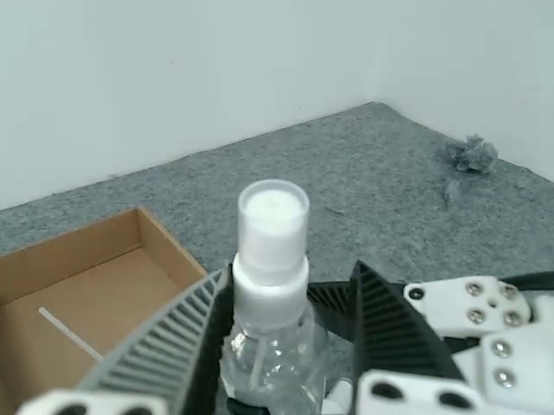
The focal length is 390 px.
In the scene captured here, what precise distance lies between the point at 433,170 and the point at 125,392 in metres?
0.571

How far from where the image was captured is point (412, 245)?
43.3cm

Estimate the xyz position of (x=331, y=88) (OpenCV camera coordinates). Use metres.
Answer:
(0.098, -0.216, 0.691)

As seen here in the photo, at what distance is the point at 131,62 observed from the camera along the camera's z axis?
1.477 ft

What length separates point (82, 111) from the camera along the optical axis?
0.443 meters

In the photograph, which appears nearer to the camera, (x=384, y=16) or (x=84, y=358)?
(x=84, y=358)

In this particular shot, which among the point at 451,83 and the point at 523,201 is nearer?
the point at 523,201

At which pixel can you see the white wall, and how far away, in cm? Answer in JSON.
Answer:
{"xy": [173, 69], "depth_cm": 48.7}

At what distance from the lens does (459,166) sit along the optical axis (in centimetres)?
57.7

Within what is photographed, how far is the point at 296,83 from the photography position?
2.072 ft

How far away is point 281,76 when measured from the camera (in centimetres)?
60.4

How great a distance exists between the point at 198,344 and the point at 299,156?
51.1 centimetres

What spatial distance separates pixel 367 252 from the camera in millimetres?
419

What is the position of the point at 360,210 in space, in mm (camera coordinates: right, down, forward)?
(105, 0, 482)

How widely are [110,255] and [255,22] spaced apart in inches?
14.11

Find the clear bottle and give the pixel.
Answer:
(269,355)

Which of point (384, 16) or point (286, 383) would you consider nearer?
point (286, 383)

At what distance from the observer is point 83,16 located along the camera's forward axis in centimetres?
39.7

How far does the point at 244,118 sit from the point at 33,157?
0.946 ft
